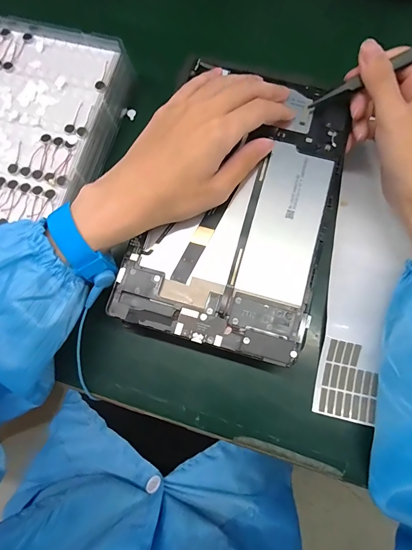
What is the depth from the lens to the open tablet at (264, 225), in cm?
27.5
